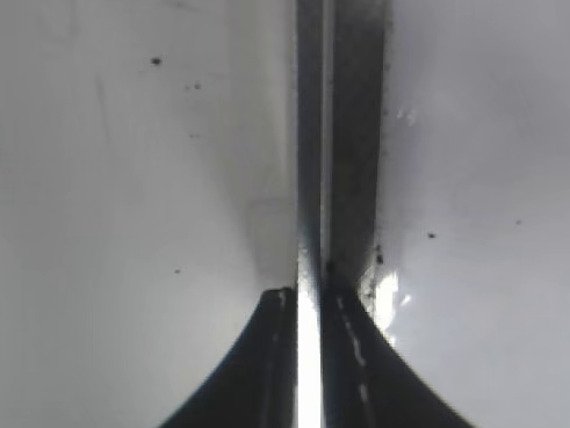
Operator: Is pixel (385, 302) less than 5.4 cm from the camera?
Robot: no
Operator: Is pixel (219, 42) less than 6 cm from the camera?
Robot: no
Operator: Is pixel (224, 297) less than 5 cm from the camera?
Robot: no
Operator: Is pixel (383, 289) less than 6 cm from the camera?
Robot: no
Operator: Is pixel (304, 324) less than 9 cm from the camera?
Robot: no
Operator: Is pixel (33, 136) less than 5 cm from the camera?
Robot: no
